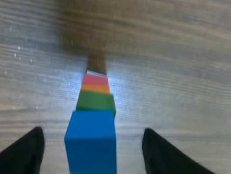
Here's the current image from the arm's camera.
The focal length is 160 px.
Measured from the fingertips in the gripper frame, the green cube at (96, 101) lies 0.003 m to the right, 0.004 m up and 0.032 m forward.
The along-axis distance from the fingertips to the pink-red cube at (96, 79) works out to 0.080 m.
The blue cube at (90, 143) is located 0.011 m from the end effector's fingertips.
